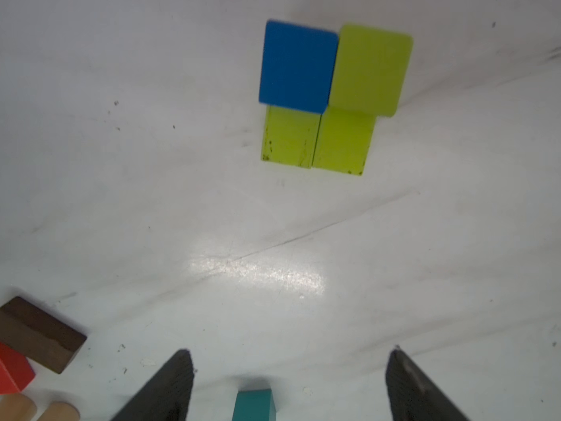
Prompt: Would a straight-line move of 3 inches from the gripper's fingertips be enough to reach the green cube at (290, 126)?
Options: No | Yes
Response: No

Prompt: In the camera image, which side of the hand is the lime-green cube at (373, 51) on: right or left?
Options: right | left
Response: right

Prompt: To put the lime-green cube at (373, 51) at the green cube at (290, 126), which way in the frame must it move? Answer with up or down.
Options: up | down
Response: down

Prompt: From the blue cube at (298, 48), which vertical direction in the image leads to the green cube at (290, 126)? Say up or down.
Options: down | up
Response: down

